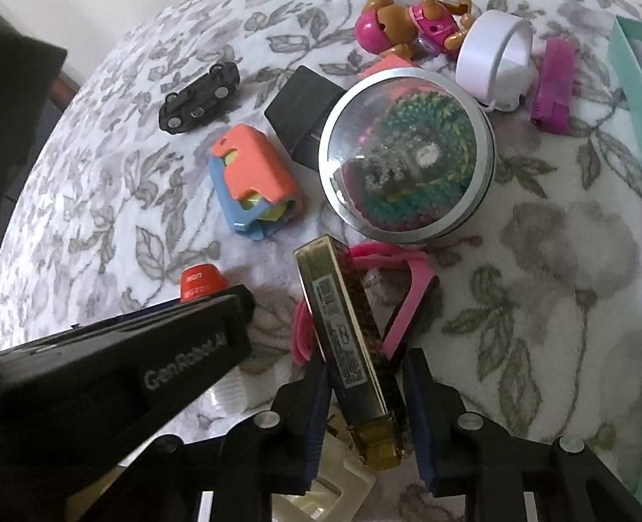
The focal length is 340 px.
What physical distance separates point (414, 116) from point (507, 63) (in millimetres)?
92

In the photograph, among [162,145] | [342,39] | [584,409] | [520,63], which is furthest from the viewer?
[162,145]

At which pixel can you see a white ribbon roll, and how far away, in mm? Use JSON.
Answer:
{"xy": [492, 53], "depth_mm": 118}

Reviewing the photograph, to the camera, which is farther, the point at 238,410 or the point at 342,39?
the point at 342,39

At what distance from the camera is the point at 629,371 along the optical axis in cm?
8.9

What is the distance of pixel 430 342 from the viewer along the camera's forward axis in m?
0.13

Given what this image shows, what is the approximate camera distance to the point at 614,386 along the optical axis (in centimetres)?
9.0

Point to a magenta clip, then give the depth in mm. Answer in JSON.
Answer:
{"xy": [554, 85], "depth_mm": 132}

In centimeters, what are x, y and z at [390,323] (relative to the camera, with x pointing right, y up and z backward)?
(2.6, -2.3, -12.2)

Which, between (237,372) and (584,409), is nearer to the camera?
(584,409)

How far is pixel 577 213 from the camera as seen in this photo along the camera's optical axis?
118 mm

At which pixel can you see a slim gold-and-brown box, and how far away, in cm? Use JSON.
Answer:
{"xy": [352, 348], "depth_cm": 10.5}

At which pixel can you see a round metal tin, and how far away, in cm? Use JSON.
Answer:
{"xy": [406, 155], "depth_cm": 12.1}

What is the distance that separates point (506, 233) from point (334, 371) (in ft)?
0.30

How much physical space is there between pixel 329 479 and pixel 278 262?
10.4 centimetres

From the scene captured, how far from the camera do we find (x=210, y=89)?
0.22 metres

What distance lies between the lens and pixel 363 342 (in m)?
0.10

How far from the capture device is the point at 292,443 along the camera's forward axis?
71 mm

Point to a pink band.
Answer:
(409, 286)

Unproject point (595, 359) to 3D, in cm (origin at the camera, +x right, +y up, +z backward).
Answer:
(10.8, -3.9, -9.8)

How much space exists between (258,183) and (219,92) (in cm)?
10.8

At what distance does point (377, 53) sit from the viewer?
185 mm
